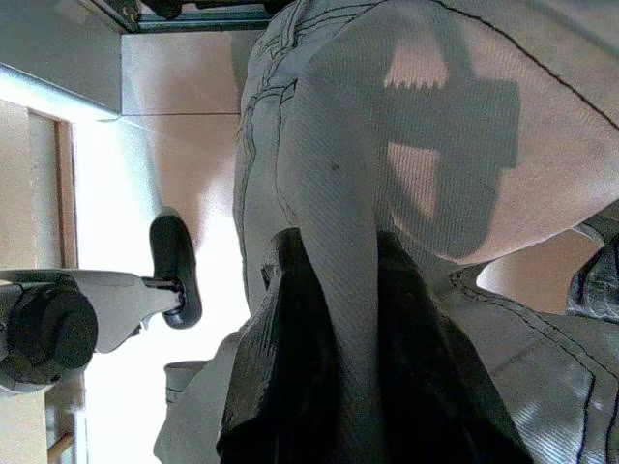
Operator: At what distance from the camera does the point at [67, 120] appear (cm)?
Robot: The camera is 61.6 centimeters from the point at [67, 120].
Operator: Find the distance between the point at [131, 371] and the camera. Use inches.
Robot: Approximately 26.4 inches.
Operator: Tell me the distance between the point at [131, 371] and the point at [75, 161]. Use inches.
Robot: Looks like 14.5 inches.
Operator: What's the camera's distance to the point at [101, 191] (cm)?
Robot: I'd say 64.7 centimeters.
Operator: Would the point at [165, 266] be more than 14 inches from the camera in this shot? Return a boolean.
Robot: True
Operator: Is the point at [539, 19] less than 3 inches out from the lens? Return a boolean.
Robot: False
